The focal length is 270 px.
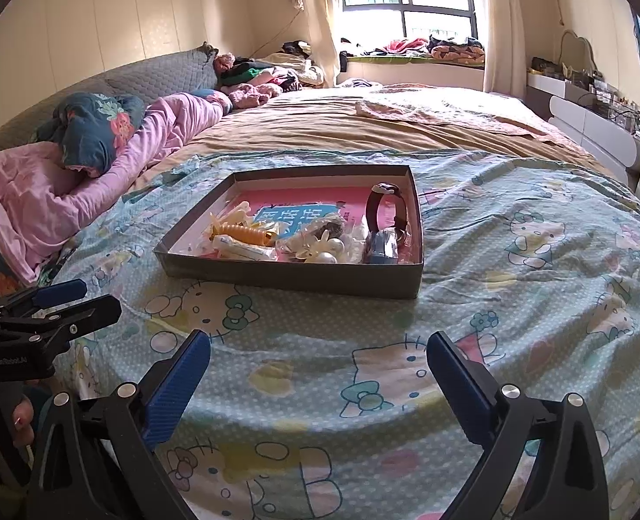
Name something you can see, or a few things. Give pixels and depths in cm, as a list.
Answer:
- shallow grey cardboard tray (294, 278): 25.0 cm
- orange hair clip (251, 234): 29.3 cm
- dark red watch (387, 208): 35.1 cm

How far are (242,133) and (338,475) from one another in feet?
3.160

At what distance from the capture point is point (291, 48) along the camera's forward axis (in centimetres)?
209.3

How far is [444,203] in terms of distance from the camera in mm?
327

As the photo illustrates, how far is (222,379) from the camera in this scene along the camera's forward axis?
0.629ft

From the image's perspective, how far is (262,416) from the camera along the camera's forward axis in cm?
16.4

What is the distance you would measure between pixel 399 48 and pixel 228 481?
328.4 cm

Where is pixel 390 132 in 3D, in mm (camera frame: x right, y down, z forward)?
(180, -326, 615)

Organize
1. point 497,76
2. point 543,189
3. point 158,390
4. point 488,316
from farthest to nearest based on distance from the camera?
point 497,76, point 543,189, point 488,316, point 158,390

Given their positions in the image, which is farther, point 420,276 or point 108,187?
point 108,187

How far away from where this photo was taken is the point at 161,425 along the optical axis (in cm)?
6.3

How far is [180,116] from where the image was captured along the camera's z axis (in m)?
0.894

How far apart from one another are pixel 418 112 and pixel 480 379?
84.8 cm

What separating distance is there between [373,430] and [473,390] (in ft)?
0.323

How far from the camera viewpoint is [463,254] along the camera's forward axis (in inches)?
10.34

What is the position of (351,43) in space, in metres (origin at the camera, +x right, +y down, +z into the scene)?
(0.354, -2.430, 2.279)

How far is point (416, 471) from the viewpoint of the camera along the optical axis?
118 mm

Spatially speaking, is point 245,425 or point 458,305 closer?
point 245,425
